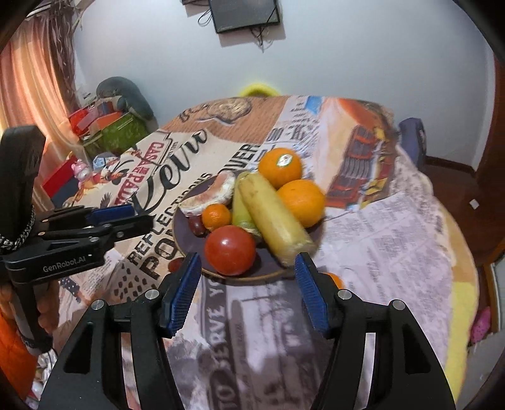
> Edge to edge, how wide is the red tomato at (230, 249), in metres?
0.049 metres.
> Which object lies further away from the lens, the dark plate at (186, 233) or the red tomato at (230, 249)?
The dark plate.
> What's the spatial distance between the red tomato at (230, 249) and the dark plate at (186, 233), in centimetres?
9.1 centimetres.
